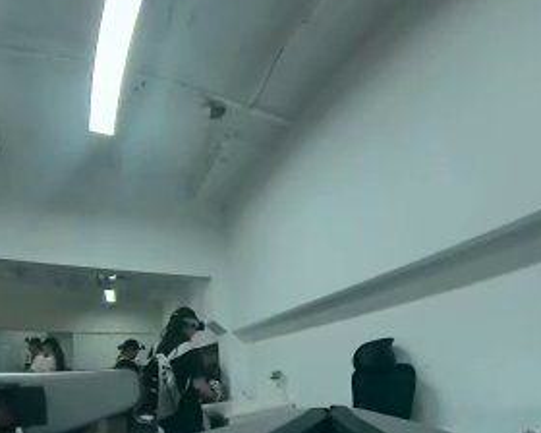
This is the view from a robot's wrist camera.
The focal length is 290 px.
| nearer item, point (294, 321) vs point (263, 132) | Point (294, 321). |
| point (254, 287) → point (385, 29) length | 2.32 m. |
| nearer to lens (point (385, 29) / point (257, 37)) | Point (385, 29). |
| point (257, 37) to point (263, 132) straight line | 0.92 m. |
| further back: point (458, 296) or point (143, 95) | Point (143, 95). |
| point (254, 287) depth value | 2.72 m. |
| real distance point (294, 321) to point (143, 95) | 2.27 m. |
